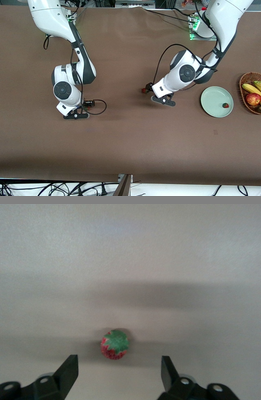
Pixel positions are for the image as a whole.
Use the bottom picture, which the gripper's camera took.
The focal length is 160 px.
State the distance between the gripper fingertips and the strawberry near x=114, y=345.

approx 0.7 inches

